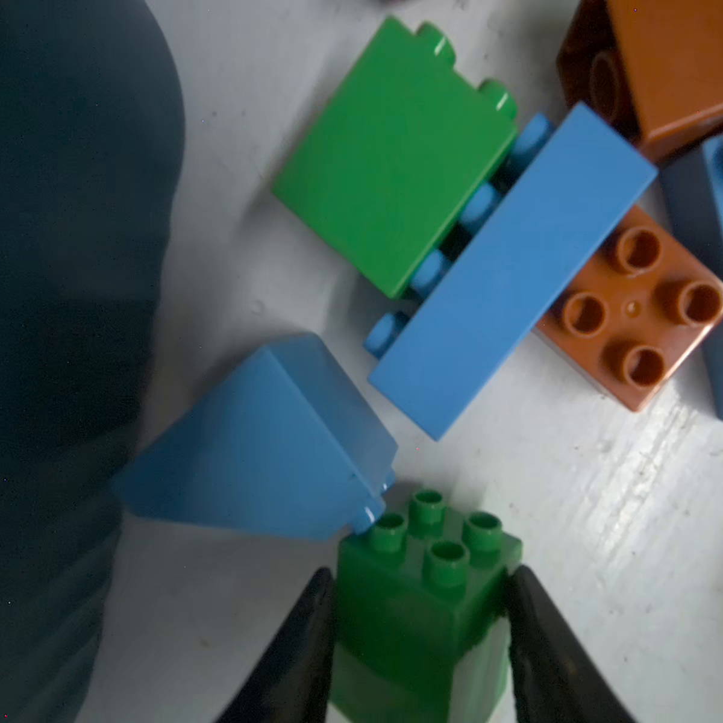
- Which side edge of the image does the green brick at <410, 137> manage to be nearer to than the blue brick at <273, 460>, right or left? Answer in JSON.
- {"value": "right"}
- Measuring how far the blue brick at <273, 460> is from the green brick at <410, 137>, with the tape's end hooked on the green brick at <410, 137>, which way does the tape run across the photo: right or left? Answer in JSON.
- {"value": "left"}
